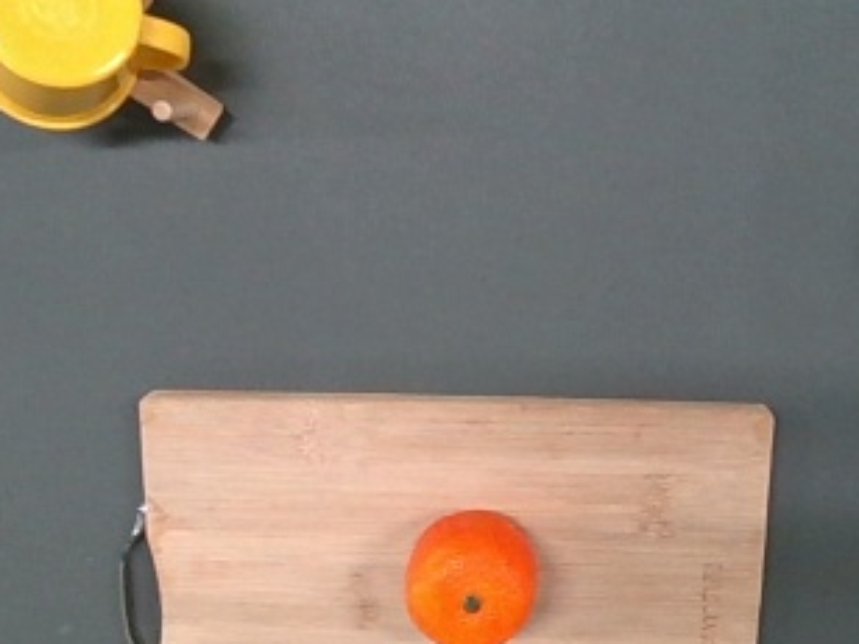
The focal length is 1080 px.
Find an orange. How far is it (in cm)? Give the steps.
Position in the image: (472, 581)
Edges: (405, 582), (536, 582)
Apparent size = 536 - 405 = 131 px
Actual size: about 6.4 cm
Depth = focal length * actual size / apparent size = 1080 * 6.4 / 131 = 52.8 cm
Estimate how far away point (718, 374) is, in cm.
56.4
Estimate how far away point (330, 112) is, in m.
0.543
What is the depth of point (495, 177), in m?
0.547
